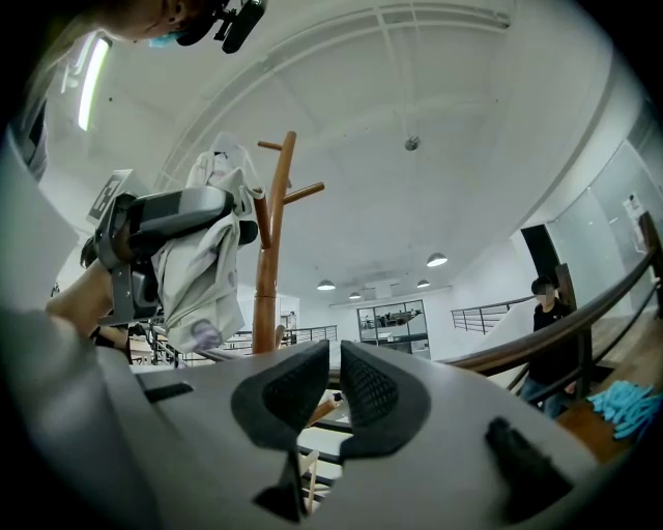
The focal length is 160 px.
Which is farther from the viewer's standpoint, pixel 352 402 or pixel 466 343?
pixel 466 343

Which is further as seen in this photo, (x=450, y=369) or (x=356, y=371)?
(x=356, y=371)

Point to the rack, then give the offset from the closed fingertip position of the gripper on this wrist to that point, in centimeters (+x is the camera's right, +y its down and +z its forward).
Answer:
(272, 248), offset (-8.9, -7.8, 13.4)

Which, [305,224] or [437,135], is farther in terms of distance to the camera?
[305,224]

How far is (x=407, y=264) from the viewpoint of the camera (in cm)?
564.3

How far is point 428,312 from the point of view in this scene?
6.380 m

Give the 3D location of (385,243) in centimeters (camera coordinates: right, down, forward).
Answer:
(159.0, -62.4, 452.3)

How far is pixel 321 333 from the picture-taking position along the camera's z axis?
670.0 cm

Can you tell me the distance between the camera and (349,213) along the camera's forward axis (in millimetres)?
3494

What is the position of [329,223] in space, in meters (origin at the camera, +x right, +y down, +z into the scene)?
(-0.071, -1.019, 3.751)

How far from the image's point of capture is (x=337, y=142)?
2.068 meters

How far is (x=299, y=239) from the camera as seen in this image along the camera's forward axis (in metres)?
4.246

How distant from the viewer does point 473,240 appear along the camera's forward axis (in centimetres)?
416.8

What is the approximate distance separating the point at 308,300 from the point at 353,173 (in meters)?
5.724

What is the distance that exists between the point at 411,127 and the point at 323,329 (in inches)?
288.21

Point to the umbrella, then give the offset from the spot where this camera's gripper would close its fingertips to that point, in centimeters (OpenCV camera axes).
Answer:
[202,259], offset (-8.1, -5.7, -1.9)

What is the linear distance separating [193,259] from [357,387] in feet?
0.441

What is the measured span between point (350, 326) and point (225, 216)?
305.38 inches

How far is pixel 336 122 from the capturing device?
1787 millimetres
